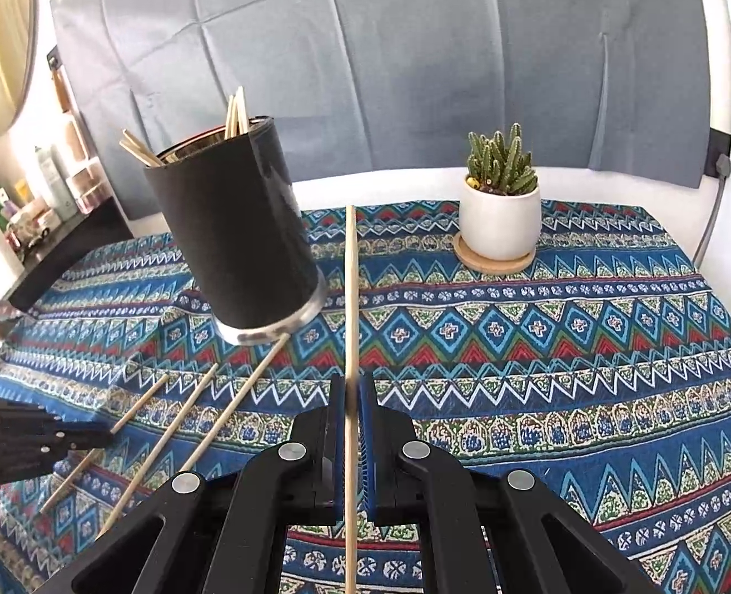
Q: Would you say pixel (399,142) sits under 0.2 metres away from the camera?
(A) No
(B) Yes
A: A
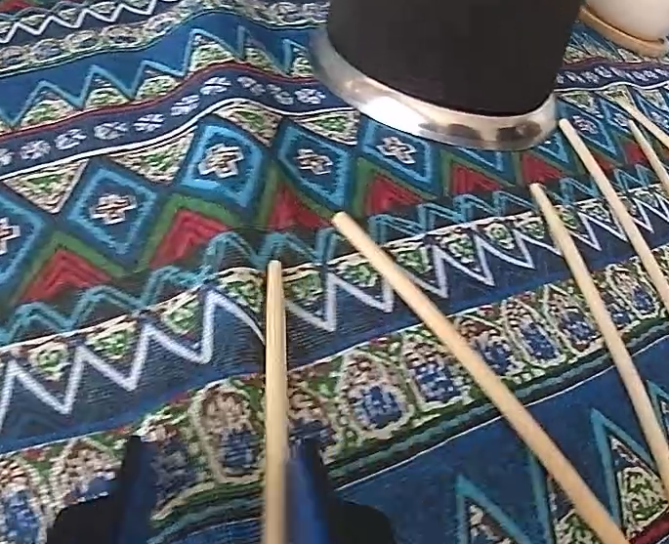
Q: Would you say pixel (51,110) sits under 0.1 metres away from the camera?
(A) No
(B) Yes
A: A
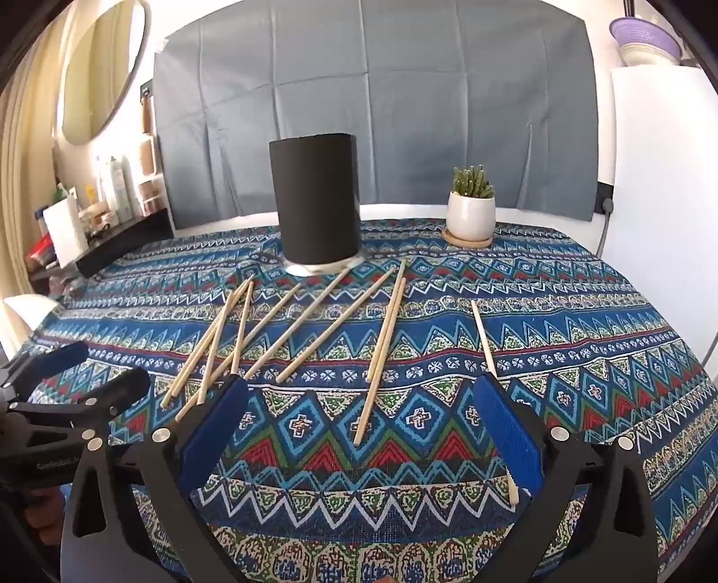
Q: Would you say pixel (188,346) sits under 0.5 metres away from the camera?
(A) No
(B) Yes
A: B
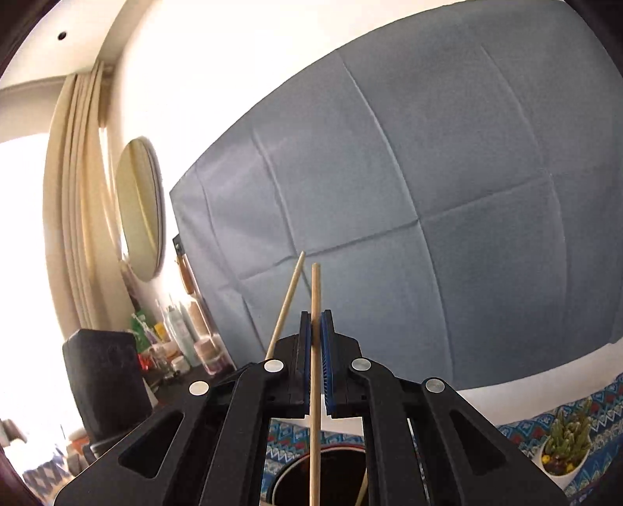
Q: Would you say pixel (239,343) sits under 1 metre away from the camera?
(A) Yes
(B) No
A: A
